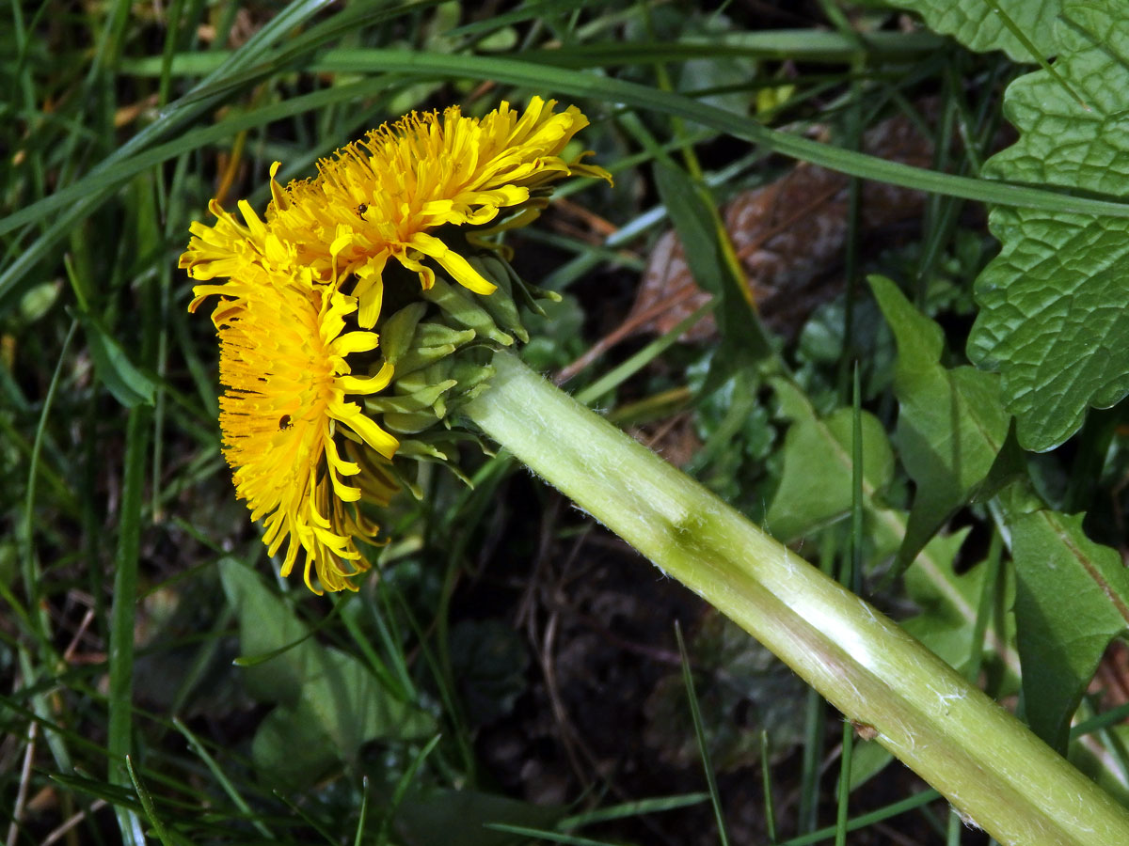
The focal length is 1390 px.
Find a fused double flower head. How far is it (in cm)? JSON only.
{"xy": [335, 300], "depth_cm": 11.0}
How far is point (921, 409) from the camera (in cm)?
13.4
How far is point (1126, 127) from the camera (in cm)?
11.9
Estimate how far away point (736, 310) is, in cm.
14.8
